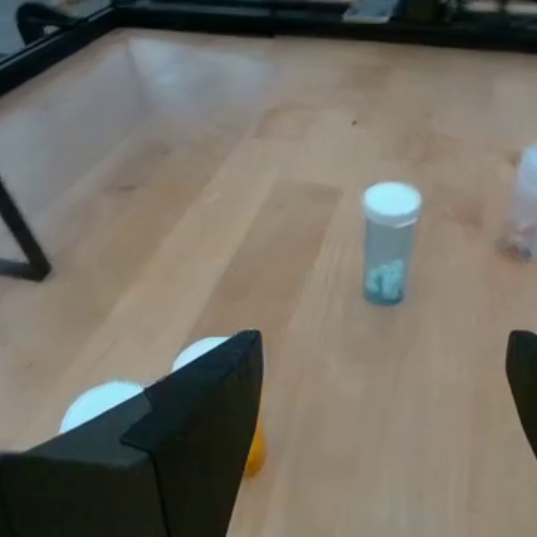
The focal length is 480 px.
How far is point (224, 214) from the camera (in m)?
0.313
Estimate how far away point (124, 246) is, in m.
0.291
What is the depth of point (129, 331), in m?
0.244
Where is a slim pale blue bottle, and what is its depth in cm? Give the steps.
Position in the image: (388, 243)
Opposite edges: (364, 243), (412, 243)
Apparent span = 412 − 364 = 48 px
Real span ≈ 2.2 cm
Depth = focal length × real span / apparent span = 480 × 2.2 / 48 = 22.0 cm
